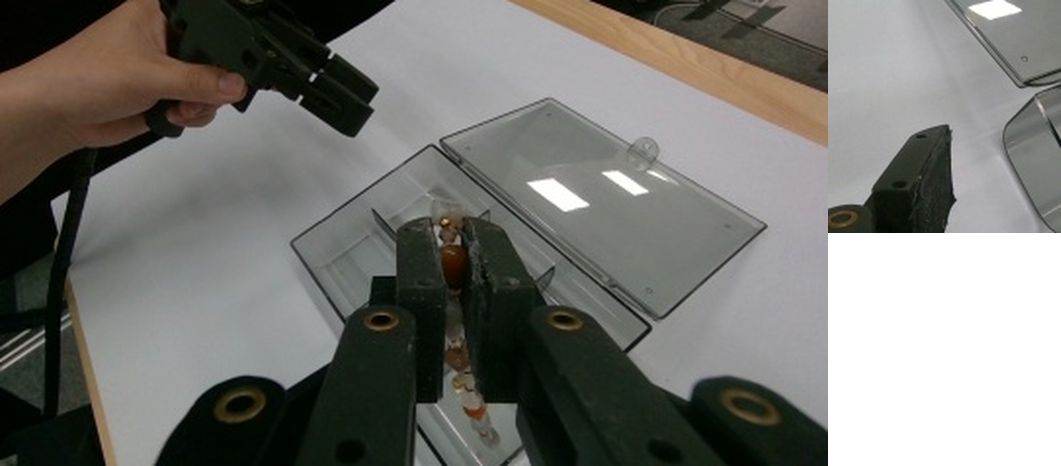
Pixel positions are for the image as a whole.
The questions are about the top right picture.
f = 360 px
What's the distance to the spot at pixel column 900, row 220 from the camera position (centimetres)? It's about 7.3 centimetres away.
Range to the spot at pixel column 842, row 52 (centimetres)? Somewhere near 18.1 centimetres.
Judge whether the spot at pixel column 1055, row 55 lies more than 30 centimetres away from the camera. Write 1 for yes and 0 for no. 0
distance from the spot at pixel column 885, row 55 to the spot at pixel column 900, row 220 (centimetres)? The distance is about 12.5 centimetres.
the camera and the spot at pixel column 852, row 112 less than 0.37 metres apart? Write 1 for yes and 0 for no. 1
